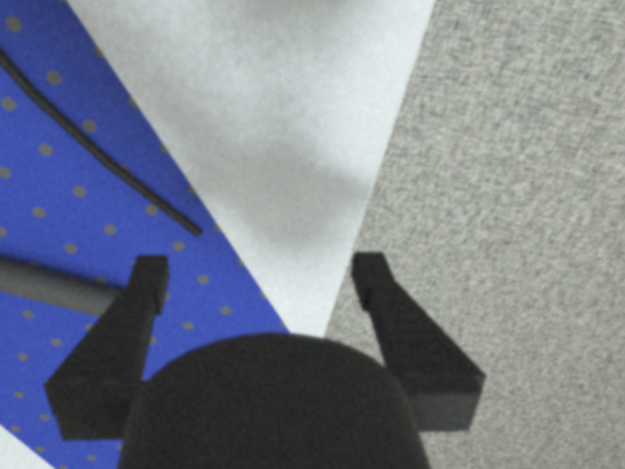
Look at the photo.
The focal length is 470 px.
line length the marker at <36, 283> to the surface at <484, 439>: 60.8 inches
the marker at <36, 283> camera range: 9.7 inches
camera depth of the surface at <564, 63>: 35.1 inches
larger camera distance the surface at <526, 69> or the surface at <416, 264>: the surface at <416, 264>
d(the surface at <564, 63>, the surface at <416, 264>): 19.7 inches
range offset the surface at <190, 334> behind the surface at <187, 44>: 4.0 inches
Distance (the surface at <526, 69>, the surface at <187, 44>): 33.6 inches
